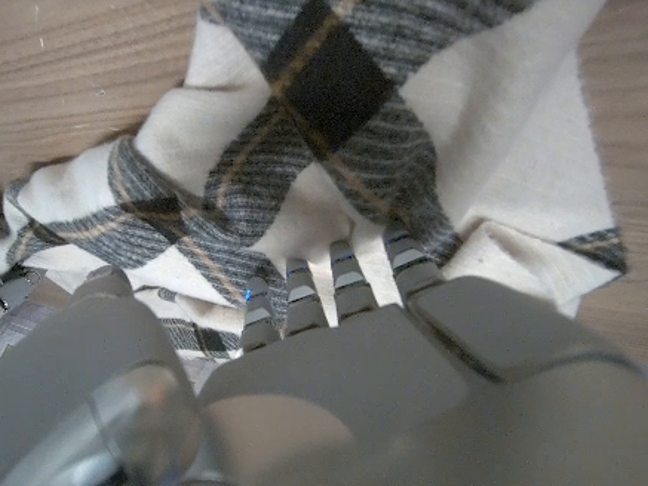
- How far does the surface at 552,14 sit from the surface at 616,150? Reply in plain English.
- It comes to 4.8 cm.
- Compare the depth of the surface at 633,95 and the surface at 88,8; which is closer to the camera? Reply in plain English.
- The surface at 633,95 sits closer.
- please estimate depth for the surface at 54,132
Reply in plain English.
- I'd estimate 20.0 cm.
- Identify whichever of the surface at 177,21 and the surface at 552,14 lies farther from the camera. Reply in plain English.
- The surface at 177,21, it's more distant.
- Tell me how far into the scene the surface at 589,119 sits, measured from the camera. Reply in plain English.
- 11.4 cm or so.
- Could you estimate how far the surface at 616,150 is from the camera? Reply in plain English.
- Approximately 12.1 cm.
